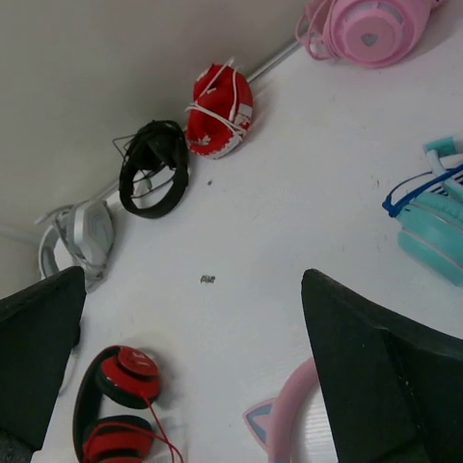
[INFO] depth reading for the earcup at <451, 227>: 290 mm
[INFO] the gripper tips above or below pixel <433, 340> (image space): above
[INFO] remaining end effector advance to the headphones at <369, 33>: 366 mm
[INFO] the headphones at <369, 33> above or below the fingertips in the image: above
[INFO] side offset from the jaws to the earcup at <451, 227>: right: 195 mm
